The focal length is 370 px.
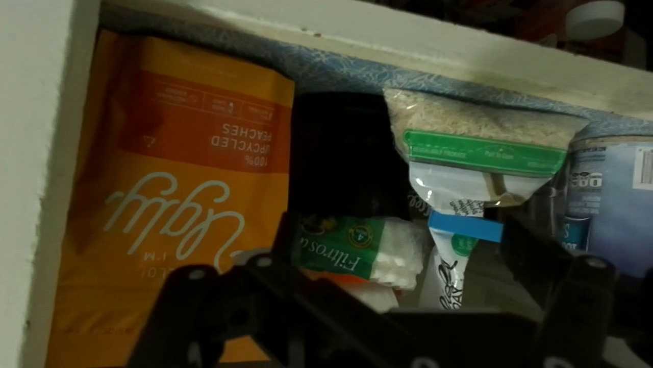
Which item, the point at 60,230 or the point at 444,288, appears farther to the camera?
the point at 444,288

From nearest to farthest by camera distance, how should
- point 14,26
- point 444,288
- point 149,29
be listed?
point 14,26 → point 149,29 → point 444,288

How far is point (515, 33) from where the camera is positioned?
1.465ft

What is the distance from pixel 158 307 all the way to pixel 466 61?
18.3 centimetres

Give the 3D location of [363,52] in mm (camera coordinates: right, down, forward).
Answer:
(17, -68, 193)

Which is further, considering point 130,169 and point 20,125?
point 130,169

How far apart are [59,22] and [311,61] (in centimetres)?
11.7

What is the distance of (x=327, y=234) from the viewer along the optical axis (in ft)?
0.833

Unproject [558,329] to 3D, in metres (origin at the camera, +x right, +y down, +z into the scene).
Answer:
(0.049, 0.030, 0.079)

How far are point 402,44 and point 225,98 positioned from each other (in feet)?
0.325

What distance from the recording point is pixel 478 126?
0.785 ft

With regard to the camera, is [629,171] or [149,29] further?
[629,171]

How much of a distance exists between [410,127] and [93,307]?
0.209 meters

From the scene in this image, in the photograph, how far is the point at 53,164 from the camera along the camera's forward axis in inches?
5.36

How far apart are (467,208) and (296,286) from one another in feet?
0.638

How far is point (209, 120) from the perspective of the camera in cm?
20.6

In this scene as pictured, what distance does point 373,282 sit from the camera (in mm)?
261

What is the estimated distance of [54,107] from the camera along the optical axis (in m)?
0.135

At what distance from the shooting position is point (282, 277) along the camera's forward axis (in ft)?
0.351

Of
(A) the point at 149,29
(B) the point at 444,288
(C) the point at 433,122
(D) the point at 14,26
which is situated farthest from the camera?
(B) the point at 444,288

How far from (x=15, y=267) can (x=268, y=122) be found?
137 millimetres

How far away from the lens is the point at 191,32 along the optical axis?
7.64 inches

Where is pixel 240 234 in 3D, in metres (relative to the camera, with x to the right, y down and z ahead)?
(-0.055, 0.030, 0.228)
